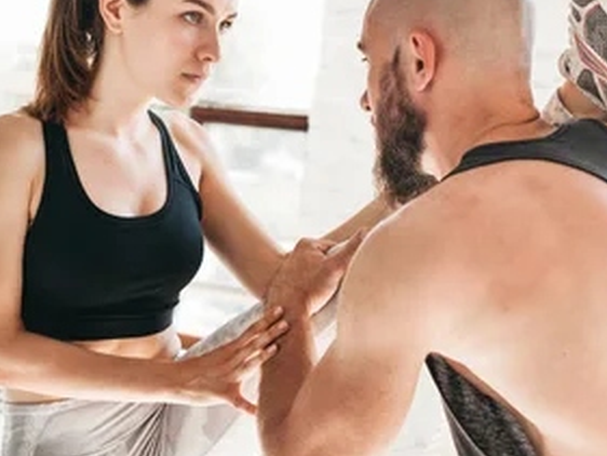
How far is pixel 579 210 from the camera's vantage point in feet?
3.90

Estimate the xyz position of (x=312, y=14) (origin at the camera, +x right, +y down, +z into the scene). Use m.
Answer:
(0.03, -0.64, 3.96)

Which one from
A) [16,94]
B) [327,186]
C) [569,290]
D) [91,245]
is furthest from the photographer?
[16,94]

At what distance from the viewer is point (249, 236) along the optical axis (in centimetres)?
215

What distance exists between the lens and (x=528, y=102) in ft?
4.59

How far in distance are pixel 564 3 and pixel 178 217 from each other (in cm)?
132

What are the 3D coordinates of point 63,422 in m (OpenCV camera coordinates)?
(-0.35, 0.28, 1.91)

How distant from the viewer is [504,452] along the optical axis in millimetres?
1266

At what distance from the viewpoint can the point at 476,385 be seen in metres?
1.29

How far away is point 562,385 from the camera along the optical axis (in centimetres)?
119

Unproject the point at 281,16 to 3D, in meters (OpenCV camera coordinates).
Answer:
(-0.07, -0.65, 4.03)

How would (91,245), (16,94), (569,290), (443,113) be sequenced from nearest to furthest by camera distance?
(569,290)
(443,113)
(91,245)
(16,94)

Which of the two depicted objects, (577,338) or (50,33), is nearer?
(577,338)

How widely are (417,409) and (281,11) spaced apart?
144 cm

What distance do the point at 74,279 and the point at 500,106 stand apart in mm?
750

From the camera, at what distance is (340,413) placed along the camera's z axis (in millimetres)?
1291

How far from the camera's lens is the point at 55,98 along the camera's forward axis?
1956 mm

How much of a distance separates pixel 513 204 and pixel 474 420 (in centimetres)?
24

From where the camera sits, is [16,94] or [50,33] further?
[16,94]

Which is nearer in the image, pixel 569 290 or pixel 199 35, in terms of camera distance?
pixel 569 290

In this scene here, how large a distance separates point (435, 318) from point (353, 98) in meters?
2.13

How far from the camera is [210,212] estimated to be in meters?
2.18

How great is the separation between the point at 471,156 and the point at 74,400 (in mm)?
865
